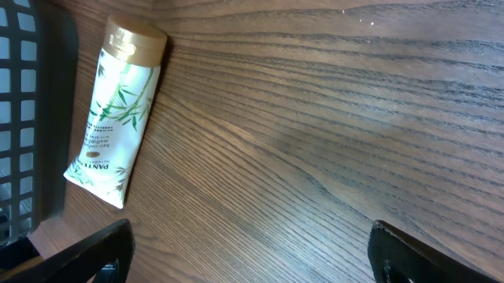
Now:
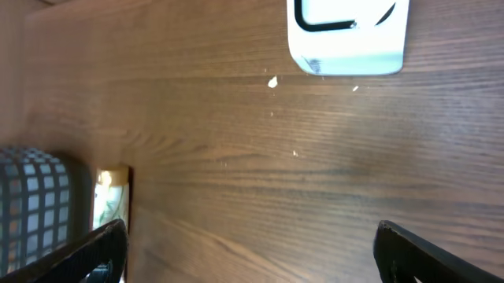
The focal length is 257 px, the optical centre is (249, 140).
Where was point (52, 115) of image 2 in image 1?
out of view
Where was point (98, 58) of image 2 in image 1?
out of view
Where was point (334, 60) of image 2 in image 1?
out of view
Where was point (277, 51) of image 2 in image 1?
out of view
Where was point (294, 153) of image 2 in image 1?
out of view
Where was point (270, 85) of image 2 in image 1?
out of view
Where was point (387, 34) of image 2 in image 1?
out of view
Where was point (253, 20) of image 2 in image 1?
out of view
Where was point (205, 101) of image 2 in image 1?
out of view
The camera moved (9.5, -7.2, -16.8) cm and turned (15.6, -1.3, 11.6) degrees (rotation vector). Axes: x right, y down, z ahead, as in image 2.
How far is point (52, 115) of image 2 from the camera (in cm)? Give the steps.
Same point in image 1: out of view, so can't triangulate
Depth by eye ≈ 58.6 cm
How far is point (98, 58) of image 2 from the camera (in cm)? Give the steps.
Same point in image 1: out of view, so can't triangulate
Depth by eye ≈ 48.2 cm
